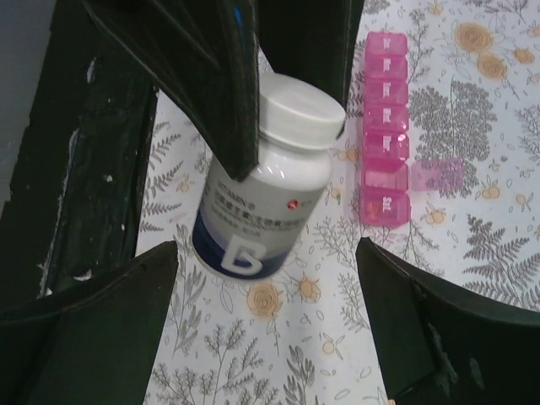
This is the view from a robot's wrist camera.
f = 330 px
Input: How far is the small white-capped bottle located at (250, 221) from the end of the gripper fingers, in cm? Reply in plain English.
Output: Right now, the small white-capped bottle located at (250, 221) is 2.4 cm from the gripper tips.
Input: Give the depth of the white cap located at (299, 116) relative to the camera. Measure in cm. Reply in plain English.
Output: In camera coordinates, the white cap located at (299, 116) has a depth of 11.0 cm.
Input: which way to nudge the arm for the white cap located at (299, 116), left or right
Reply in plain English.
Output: In this image, the white cap located at (299, 116) sits on the gripper's right.
